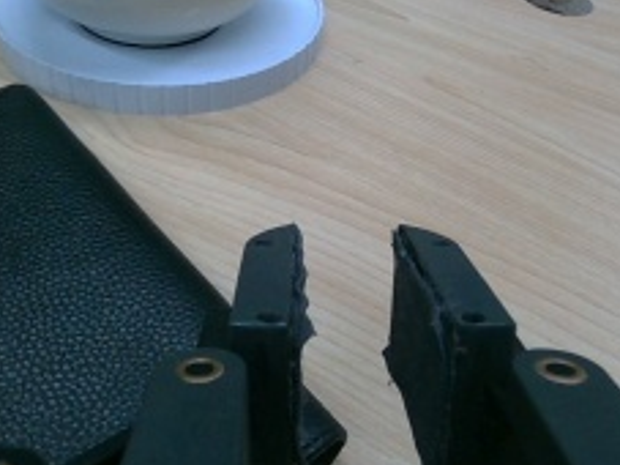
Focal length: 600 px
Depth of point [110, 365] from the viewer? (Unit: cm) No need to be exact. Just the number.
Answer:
15
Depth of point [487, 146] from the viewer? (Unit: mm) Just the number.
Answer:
271
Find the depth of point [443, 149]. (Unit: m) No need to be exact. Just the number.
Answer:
0.27
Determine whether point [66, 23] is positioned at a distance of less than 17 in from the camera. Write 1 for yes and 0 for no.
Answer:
1
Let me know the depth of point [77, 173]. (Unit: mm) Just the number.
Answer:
203
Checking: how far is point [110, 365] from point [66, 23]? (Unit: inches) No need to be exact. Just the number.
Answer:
8
